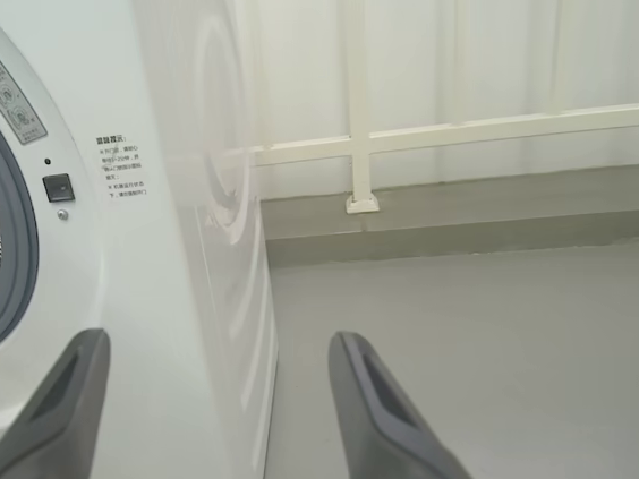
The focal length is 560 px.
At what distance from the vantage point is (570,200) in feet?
4.25

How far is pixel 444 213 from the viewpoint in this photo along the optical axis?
4.323 feet

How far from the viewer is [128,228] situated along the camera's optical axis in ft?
1.34

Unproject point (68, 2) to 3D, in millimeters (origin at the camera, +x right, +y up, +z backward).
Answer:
(-159, 152, -348)

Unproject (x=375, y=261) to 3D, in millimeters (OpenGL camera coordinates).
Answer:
(118, -49, -1292)

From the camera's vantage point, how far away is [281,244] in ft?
4.20

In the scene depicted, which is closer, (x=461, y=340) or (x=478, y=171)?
(x=461, y=340)

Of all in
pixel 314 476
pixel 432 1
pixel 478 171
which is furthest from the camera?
pixel 478 171

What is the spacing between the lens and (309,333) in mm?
1035

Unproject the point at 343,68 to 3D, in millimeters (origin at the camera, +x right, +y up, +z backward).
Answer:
(44, 373, -1308)

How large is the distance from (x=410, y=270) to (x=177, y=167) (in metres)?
0.88

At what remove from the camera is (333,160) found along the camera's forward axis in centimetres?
141.4

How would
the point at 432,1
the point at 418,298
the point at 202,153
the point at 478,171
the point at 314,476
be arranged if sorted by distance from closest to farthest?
the point at 202,153, the point at 314,476, the point at 418,298, the point at 432,1, the point at 478,171

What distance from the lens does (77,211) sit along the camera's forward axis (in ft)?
1.38

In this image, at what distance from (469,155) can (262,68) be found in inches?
21.43

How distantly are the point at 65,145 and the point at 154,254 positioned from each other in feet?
0.35

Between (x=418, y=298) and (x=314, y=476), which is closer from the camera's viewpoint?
(x=314, y=476)

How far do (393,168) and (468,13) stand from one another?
0.37 metres

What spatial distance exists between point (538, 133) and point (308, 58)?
519 millimetres

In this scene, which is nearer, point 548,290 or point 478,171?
point 548,290

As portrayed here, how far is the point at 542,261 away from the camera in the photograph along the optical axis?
1221mm

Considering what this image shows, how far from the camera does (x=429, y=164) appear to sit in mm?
1483

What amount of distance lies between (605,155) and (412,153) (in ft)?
1.40
